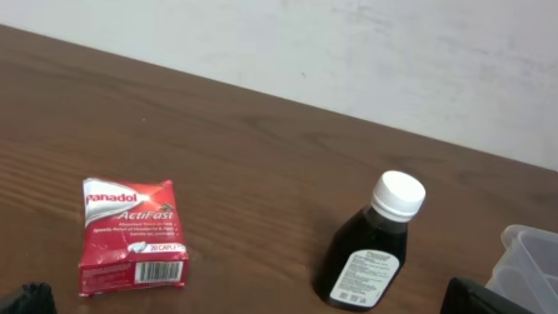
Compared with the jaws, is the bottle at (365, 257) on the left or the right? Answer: Right.
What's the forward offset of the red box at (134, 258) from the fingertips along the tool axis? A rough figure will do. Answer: About 0.14 metres.
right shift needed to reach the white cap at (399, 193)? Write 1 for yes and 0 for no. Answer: 1
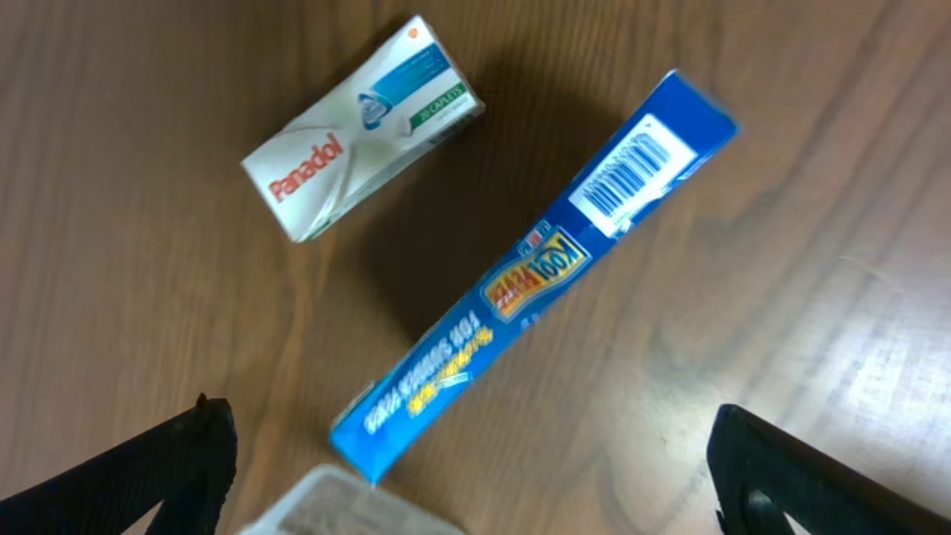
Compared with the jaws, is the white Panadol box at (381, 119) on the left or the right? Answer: Left.
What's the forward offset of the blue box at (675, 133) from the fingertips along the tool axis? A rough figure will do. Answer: About 0.07 metres.
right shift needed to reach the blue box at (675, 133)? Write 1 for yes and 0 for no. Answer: 1
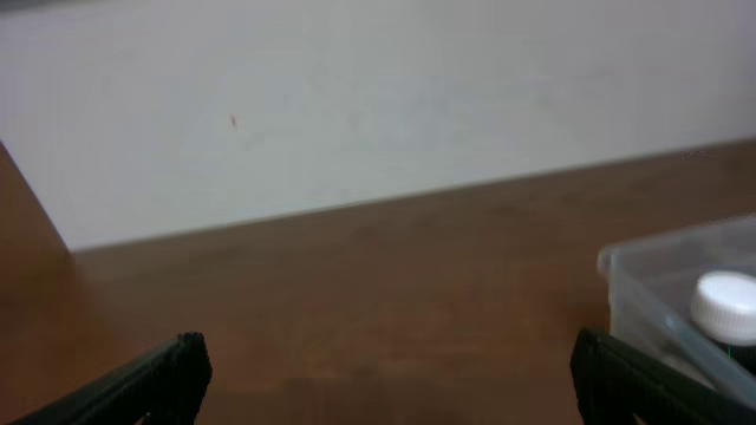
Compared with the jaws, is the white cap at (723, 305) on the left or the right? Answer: Right.
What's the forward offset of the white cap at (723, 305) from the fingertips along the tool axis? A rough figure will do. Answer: About 0.07 metres.
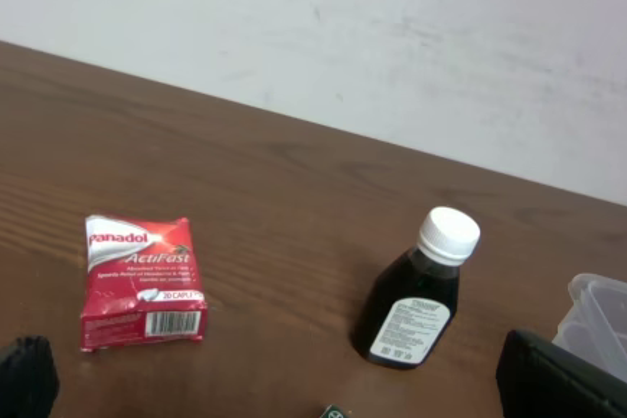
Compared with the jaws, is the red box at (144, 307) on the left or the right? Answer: Left.
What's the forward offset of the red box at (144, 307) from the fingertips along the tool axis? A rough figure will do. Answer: About 0.14 metres.
